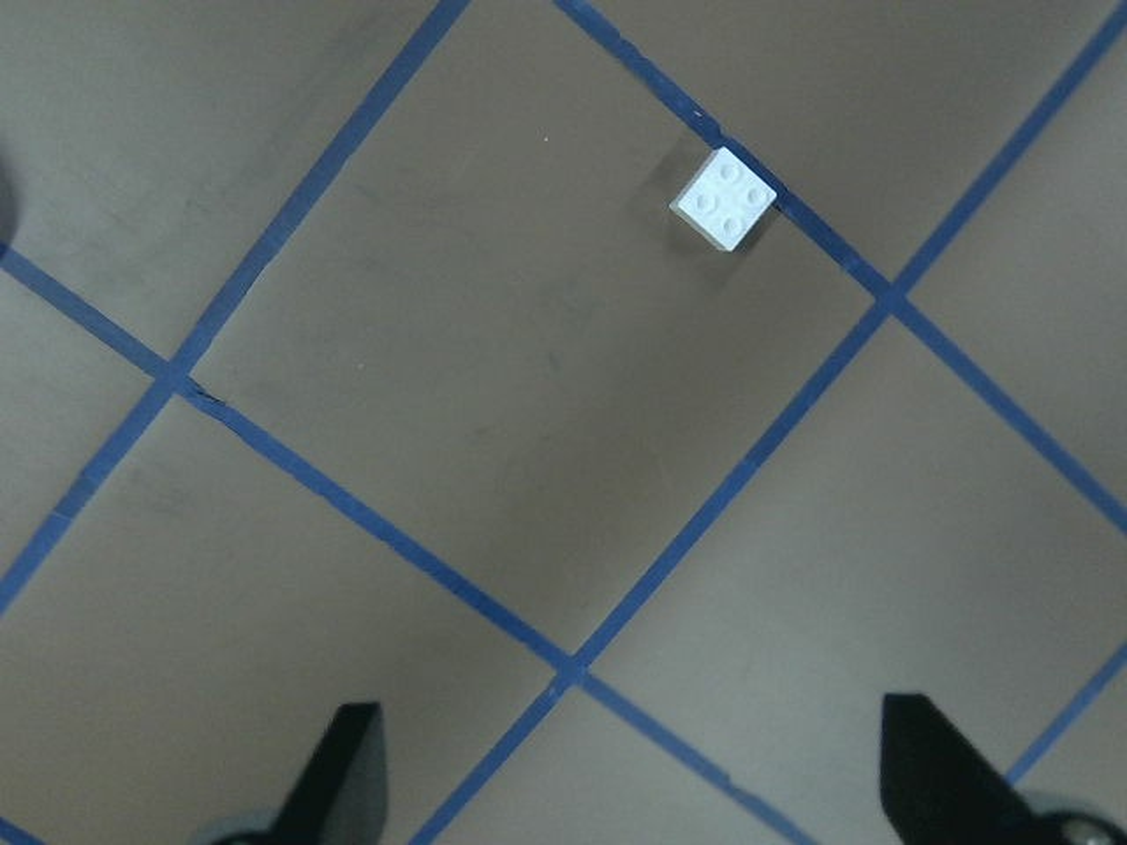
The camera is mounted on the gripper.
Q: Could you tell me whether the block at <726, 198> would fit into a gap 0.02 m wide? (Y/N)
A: N
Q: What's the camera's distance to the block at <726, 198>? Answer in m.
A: 0.356 m
